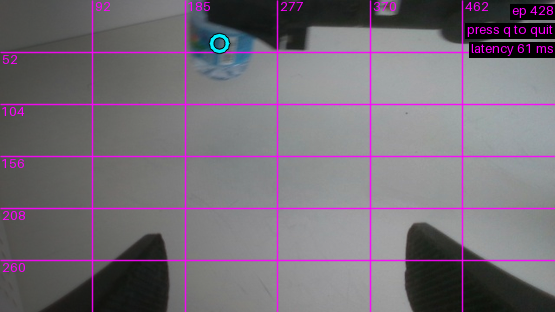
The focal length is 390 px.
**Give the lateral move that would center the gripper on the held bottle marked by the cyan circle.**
The horizontal offset in the image from the tool tip to the held bottle marked by the cyan circle is 5.6 centimeters left.

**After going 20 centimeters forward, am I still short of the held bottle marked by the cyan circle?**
Yep

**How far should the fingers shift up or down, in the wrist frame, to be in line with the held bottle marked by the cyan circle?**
In the tool frame, the up-or-down offset from the tool line to the held bottle marked by the cyan circle is 4.0 centimeters up.

